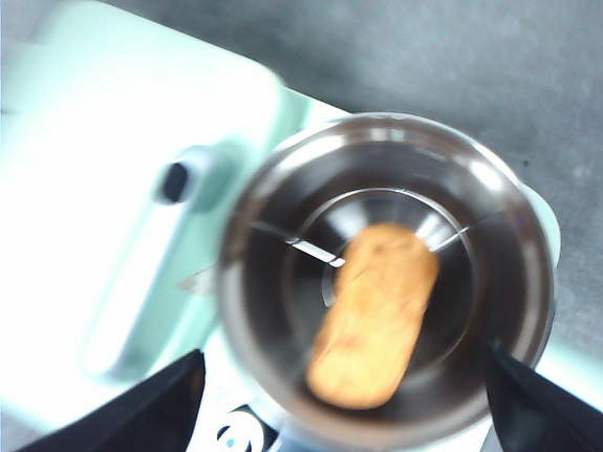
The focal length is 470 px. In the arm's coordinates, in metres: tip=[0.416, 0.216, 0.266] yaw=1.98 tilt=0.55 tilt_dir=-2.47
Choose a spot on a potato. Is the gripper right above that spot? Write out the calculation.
Potato: pixel (375, 316)
Spot straight below the gripper: (376, 348)
Gap right in the image ≈ 0.001 m
Gap up in the image ≈ 0.014 m
Image right, in the arm's axes = (cos(yaw), sin(yaw)) = (cos(1.98), sin(1.98)) = (-0.398, 0.917)
Image up, in the arm's axes = (-sin(yaw), cos(yaw)) = (-0.917, -0.398)
Move = gap right · image right + gap up · image up = 0.001 · (-0.398, 0.917) + 0.014 · (-0.917, -0.398) = (-0.013, -0.005) m
Target = tip + move = (0.416, 0.216) + (-0.013, -0.005) = (0.403, 0.211) m
Distance to move = √((-0.013)² + (-0.005)²) = 0.014 m
Lined up (within 0.02 m)? 0.014 < 0.02, so yes
